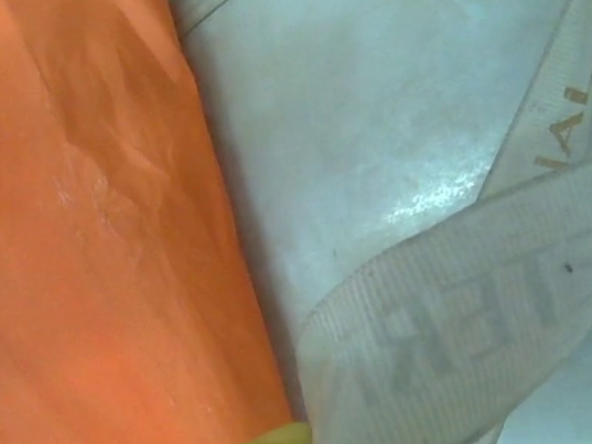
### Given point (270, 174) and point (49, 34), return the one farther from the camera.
point (270, 174)

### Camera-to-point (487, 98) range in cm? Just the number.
14.3

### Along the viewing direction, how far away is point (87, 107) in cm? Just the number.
15.5

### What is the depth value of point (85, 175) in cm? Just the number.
15.8

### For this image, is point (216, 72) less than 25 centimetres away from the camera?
yes

